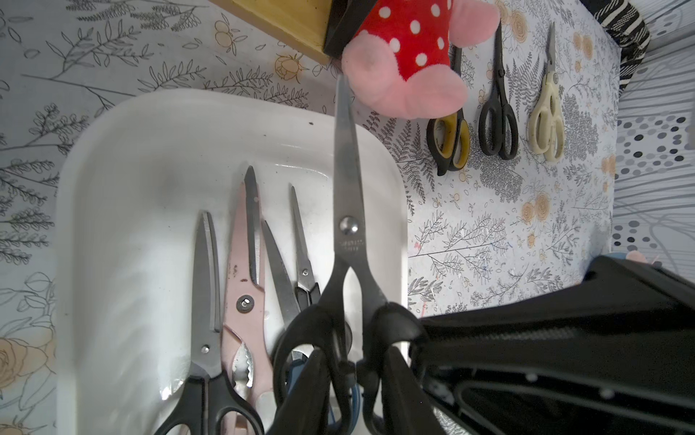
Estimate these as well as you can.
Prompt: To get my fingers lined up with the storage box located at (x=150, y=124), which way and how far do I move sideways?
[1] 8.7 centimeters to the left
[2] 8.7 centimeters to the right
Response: [1] 8.7 centimeters to the left

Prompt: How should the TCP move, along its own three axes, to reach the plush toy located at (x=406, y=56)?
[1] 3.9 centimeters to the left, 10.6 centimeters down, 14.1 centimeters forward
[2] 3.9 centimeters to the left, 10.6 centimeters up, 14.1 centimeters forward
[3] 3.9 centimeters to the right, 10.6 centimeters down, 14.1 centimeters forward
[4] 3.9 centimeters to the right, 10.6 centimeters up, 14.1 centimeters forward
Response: [4] 3.9 centimeters to the right, 10.6 centimeters up, 14.1 centimeters forward

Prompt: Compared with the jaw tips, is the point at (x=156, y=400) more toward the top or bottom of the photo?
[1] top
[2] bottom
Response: [2] bottom

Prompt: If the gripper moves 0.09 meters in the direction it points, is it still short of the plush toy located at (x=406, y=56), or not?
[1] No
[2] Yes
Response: [2] Yes

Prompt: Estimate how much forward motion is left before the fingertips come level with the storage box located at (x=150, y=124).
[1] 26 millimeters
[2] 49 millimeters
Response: [2] 49 millimeters

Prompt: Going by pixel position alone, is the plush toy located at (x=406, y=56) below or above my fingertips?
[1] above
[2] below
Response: [1] above

